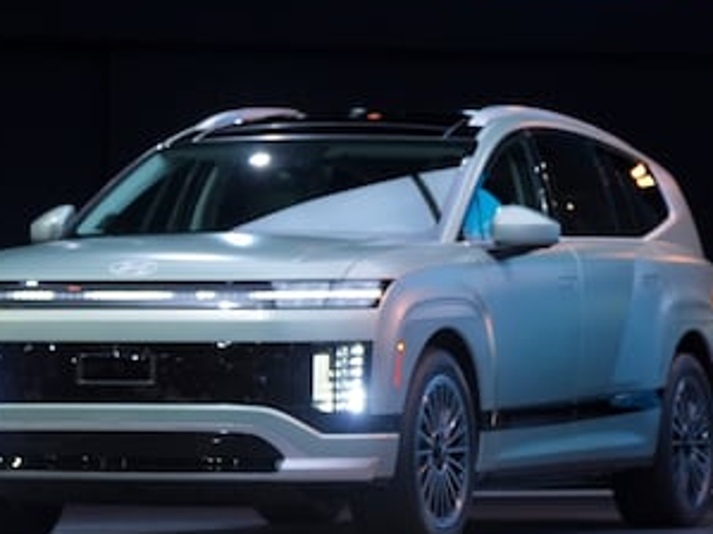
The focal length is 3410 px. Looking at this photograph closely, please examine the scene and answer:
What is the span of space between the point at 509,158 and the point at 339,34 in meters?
4.88

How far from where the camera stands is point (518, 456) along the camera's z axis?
14.3m

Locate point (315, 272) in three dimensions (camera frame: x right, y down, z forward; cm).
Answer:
(-15, 2, 1301)

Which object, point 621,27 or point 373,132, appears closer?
point 373,132

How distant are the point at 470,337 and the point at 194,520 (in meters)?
2.94

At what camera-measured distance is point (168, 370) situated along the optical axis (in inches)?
510

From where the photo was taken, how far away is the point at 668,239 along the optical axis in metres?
16.1

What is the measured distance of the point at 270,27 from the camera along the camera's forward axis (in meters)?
19.5

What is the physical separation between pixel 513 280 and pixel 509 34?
5605 millimetres

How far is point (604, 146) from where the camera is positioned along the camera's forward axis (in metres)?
15.9

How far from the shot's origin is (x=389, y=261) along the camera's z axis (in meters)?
13.2

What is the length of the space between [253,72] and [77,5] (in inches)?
42.4

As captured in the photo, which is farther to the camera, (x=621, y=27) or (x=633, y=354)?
(x=621, y=27)

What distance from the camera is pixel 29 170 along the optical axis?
64.2 feet

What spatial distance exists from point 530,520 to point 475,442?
2.53m

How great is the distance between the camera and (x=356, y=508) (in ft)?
43.5

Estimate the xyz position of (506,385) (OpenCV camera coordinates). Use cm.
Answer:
(63, 49, 1421)

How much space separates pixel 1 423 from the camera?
43.4 feet

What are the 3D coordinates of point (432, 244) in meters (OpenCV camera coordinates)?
(0.31, -0.09, 13.77)

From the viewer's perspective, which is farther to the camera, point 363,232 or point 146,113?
point 146,113

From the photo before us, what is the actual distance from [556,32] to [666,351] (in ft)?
14.9
